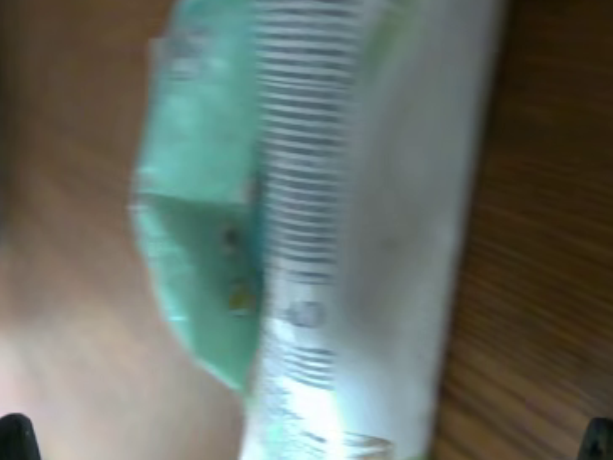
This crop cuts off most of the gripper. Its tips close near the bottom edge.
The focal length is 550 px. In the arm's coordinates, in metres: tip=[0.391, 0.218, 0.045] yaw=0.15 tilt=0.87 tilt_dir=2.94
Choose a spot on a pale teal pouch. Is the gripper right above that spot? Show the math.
Pale teal pouch: at (196, 174)
Spot straight below the gripper: (432, 388)
Gap right in the picture ≈ -0.066 m
Gap up in the picture ≈ 0.045 m
Picture right, in the arm's axes = (cos(yaw), sin(yaw)) = (cos(0.15), sin(0.15)) = (0.989, 0.149)
Picture up, in the arm's axes = (-sin(yaw), cos(yaw)) = (-0.149, 0.989)
Move = gap right · picture right + gap up · picture up = -0.066 · (0.989, 0.149) + 0.045 · (-0.149, 0.989) = (-0.072, 0.035) m
New position = tip + move = (0.391, 0.218) + (-0.072, 0.035) = (0.319, 0.253) m
Length of the move = √((-0.072)² + 0.035²) = 0.080 m
Lined up (within 0.02 m)? 0.080 ≥ 0.02, so no
